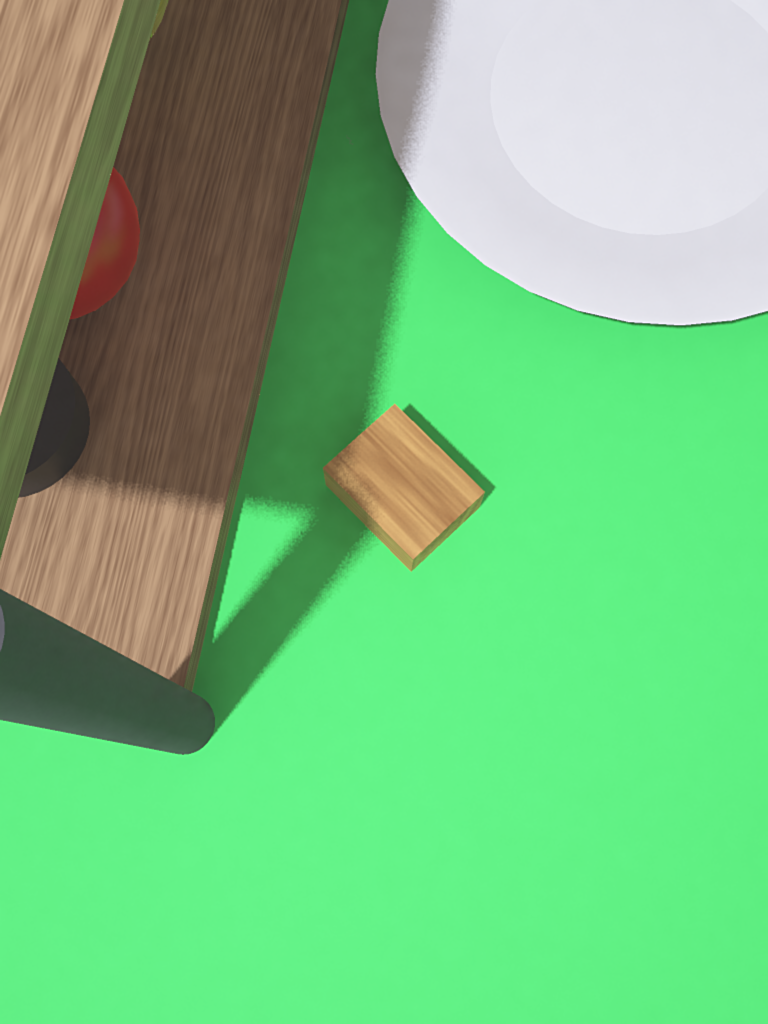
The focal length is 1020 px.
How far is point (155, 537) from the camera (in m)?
0.364
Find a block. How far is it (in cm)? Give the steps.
Pixel: (403, 487)
Edge pixels: (355, 439), (450, 534)
Apparent span = √((450 − 355)² + (534 − 439)²) = 134 px
Physical span ≈ 4.8 cm
Distance = focal length × physical span / apparent span = 1020 × 4.8 / 134 = 36.5 cm
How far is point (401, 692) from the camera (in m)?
0.366
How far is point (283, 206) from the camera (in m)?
0.400
